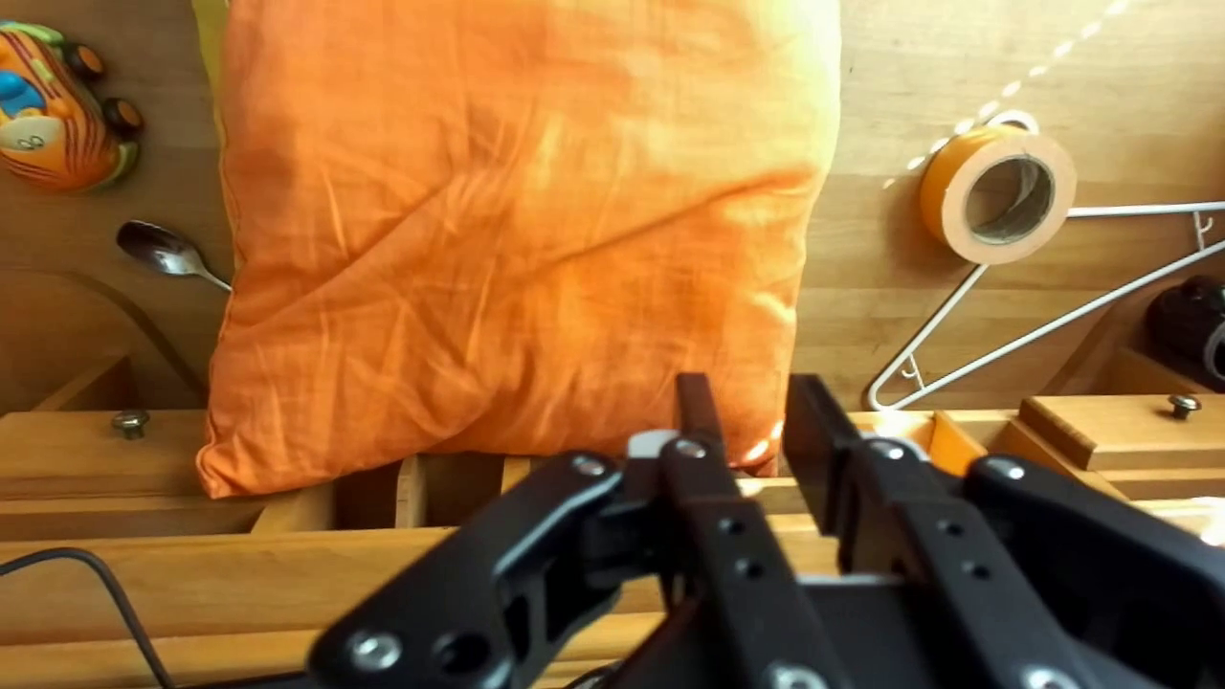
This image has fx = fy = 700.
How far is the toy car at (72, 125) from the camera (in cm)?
51.6
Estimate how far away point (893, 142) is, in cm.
64.1
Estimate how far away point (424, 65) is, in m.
0.36
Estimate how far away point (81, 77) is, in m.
0.53
